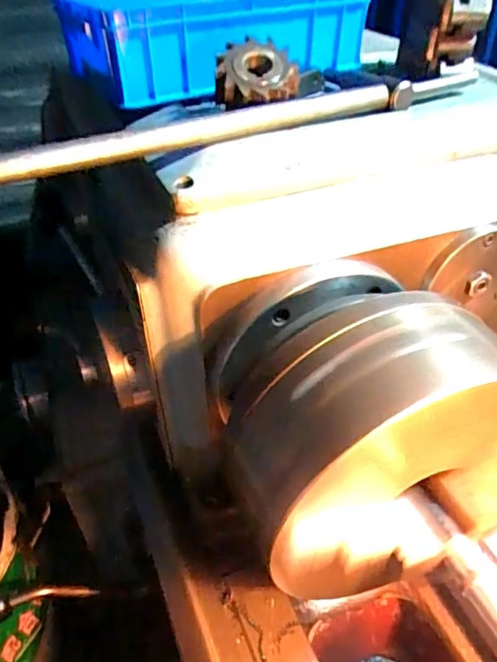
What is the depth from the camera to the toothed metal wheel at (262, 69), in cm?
45.9
